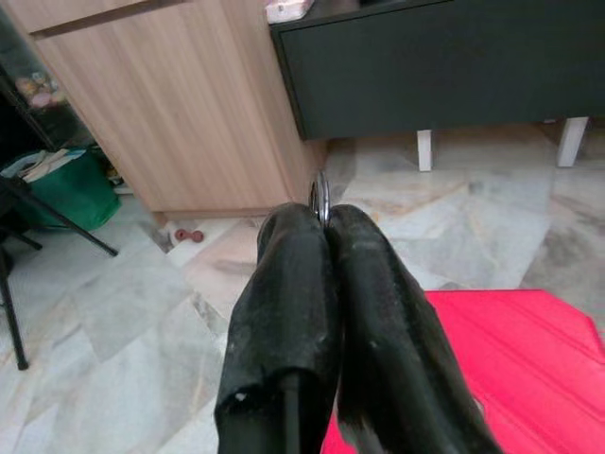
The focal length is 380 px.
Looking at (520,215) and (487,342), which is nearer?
(487,342)

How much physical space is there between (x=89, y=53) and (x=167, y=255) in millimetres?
620

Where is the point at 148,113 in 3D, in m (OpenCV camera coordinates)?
(-0.408, -0.294, 1.018)

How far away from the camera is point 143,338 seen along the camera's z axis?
1.037 meters

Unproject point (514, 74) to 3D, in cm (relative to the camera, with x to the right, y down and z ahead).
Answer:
(50.7, -35.5, 89.8)

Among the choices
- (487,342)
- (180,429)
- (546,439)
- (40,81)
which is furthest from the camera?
(40,81)

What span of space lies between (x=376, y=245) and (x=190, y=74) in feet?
3.133

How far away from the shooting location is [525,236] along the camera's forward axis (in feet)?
3.158

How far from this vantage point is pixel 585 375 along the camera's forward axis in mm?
334

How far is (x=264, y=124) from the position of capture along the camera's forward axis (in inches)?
37.80

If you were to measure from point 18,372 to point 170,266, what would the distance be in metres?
0.490

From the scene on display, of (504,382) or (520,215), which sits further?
(520,215)

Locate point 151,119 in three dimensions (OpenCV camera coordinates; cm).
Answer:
(-40.6, -28.3, 103.1)

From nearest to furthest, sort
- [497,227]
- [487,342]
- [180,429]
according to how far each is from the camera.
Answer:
1. [487,342]
2. [180,429]
3. [497,227]

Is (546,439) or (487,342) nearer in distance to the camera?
(546,439)

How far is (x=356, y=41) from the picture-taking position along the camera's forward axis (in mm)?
918

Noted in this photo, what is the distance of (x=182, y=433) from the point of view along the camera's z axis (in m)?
0.831

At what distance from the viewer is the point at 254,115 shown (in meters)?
0.948

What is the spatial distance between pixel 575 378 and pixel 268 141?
2.674 ft

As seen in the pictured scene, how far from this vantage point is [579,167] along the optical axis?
1.077 meters

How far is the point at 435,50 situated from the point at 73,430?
1.240 meters

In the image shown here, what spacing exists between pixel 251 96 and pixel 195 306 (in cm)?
58.9

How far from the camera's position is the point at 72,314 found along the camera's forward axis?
117.4 centimetres
